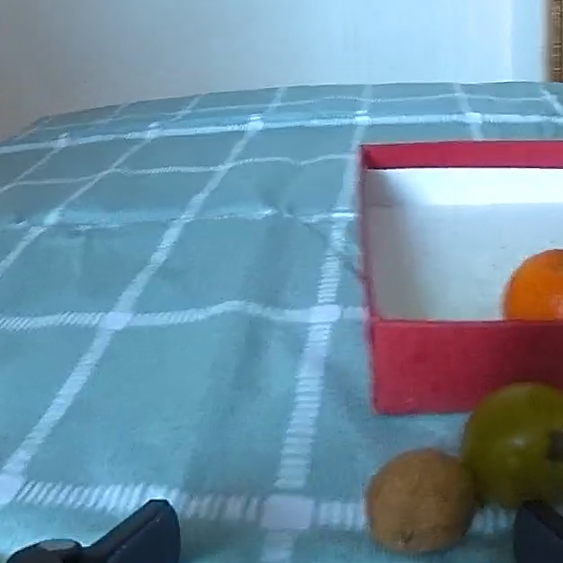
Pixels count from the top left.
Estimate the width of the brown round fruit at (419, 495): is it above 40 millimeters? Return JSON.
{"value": false}
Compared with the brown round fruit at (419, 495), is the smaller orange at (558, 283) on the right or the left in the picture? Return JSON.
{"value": "right"}
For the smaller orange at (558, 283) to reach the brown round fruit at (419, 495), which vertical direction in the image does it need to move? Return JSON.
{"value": "down"}
